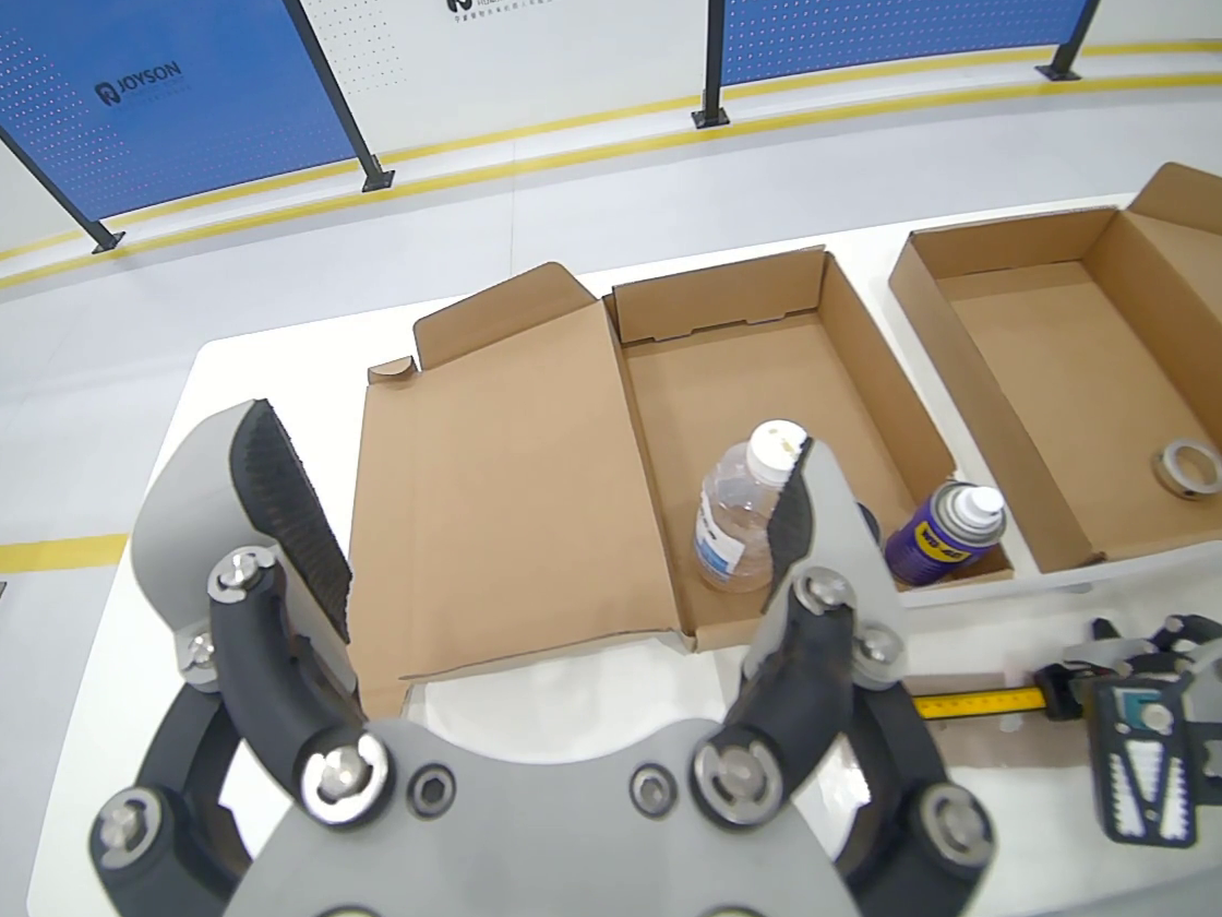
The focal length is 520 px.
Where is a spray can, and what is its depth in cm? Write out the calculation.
Location: (947, 530)
Opposite edges: (920, 507), (975, 562)
Apparent span = sqrt((975 - 920)^2 + (562 - 507)^2) = 78 px
Physical span: about 4.5 cm
Distance = focal length * physical span / apparent span = 520 * 4.5 / 78 = 30.0 cm
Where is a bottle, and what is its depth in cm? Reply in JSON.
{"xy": [733, 519], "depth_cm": 30.9}
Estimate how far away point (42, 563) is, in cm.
146.2
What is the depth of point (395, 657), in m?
0.40
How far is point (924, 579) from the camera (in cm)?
35.3
